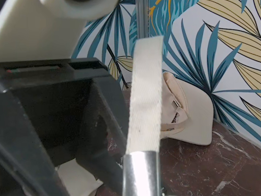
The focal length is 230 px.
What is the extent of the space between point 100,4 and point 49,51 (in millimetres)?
52

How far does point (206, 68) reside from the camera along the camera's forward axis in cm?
65.8

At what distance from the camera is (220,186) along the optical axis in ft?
1.488

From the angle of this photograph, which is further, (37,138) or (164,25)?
(164,25)

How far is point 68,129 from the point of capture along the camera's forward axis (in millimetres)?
163

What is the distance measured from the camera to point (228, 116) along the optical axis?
633mm

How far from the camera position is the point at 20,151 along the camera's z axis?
103 mm

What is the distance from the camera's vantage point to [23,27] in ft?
0.420

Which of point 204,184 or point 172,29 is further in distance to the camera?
point 172,29

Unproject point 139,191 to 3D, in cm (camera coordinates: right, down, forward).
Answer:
(0.4, 3.5, 9.0)

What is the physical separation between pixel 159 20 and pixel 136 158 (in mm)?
738

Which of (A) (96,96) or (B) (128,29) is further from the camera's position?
(B) (128,29)

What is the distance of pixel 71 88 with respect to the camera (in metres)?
0.146

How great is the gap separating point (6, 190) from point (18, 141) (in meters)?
0.040

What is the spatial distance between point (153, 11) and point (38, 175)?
2.508 feet

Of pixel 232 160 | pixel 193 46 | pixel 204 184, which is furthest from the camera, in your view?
pixel 193 46

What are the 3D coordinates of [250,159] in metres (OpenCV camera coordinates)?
(0.282, 0.133, 0.507)

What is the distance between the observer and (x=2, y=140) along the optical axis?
10.3 centimetres

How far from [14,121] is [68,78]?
4.3cm

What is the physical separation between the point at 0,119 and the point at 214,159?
1.636 feet

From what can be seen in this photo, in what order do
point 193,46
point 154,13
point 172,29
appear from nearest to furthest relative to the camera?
point 193,46 → point 172,29 → point 154,13

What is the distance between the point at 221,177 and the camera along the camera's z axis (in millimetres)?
471

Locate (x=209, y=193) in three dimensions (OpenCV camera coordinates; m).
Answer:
(0.160, 0.180, 0.442)
